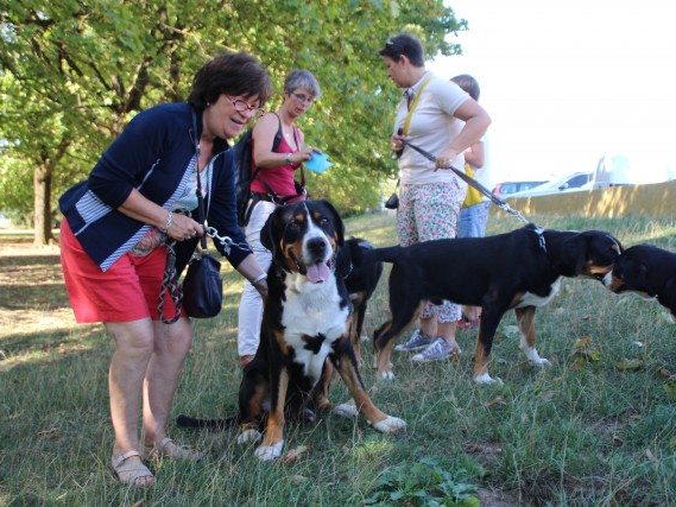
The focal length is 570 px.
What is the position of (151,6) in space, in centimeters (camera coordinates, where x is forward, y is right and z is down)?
(944, -310, -411)

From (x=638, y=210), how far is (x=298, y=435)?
35.9 feet

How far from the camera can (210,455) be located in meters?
3.16

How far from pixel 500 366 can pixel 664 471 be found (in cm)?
216

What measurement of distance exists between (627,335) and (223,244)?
11.4ft

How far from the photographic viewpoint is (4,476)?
3.14 metres

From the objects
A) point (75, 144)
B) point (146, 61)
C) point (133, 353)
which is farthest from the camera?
point (75, 144)

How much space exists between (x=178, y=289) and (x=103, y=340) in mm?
5294

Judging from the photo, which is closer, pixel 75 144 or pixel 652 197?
pixel 652 197

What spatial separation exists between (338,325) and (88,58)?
8.77 meters

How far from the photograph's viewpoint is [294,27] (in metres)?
8.82

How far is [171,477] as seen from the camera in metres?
2.80

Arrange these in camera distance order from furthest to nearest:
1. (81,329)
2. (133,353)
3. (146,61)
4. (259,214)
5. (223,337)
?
(146,61)
(81,329)
(223,337)
(259,214)
(133,353)

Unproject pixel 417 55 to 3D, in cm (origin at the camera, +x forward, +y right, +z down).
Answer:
(472, 66, -164)

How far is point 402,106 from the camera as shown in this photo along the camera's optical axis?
511 centimetres

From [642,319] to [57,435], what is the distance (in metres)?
4.77

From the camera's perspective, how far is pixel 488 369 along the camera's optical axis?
4.55 meters

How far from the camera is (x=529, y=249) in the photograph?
14.8 ft

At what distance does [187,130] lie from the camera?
114 inches

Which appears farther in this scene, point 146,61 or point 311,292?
point 146,61

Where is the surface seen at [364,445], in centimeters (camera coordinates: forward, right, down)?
(305, 14, 103)

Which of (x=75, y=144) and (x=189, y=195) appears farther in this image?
(x=75, y=144)

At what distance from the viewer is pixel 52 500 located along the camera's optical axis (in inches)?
106
